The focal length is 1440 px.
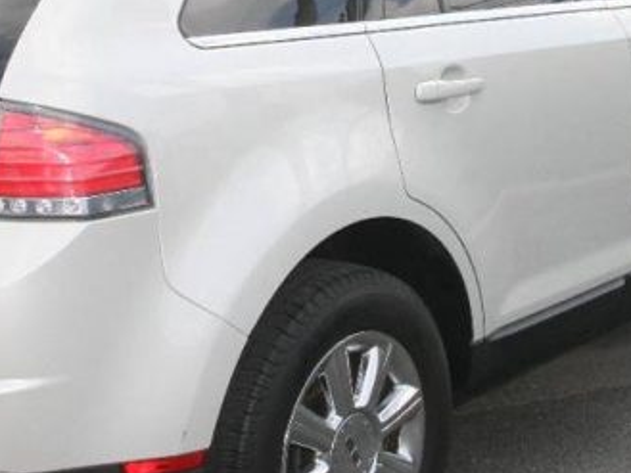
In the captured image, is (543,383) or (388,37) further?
(543,383)

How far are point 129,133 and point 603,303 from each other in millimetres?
1772

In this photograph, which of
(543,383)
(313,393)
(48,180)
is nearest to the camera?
(48,180)

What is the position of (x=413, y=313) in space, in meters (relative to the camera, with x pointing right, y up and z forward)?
(0.21, -0.17, 3.19)

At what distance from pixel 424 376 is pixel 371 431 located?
207 millimetres

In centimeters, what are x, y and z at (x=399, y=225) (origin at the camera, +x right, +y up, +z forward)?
(19, 3, 320)

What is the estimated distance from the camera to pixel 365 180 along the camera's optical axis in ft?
9.87

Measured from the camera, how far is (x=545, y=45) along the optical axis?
360 centimetres

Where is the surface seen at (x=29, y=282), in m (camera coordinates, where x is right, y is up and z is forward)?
(-0.50, -0.08, 2.49)

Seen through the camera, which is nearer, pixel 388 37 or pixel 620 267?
pixel 388 37

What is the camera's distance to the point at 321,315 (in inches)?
115

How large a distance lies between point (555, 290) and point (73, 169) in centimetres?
161

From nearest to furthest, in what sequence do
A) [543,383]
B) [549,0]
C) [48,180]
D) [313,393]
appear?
1. [48,180]
2. [313,393]
3. [549,0]
4. [543,383]

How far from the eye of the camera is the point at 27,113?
99.4 inches

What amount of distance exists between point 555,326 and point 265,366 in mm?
1153

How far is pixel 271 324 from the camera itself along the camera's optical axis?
2.86 metres

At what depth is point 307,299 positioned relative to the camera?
292cm

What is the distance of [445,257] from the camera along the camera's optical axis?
11.0 ft

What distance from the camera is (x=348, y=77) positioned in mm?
3030

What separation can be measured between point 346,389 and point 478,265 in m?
0.54

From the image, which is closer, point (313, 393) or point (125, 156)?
point (125, 156)

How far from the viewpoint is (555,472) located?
13.1 feet

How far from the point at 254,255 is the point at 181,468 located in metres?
0.42
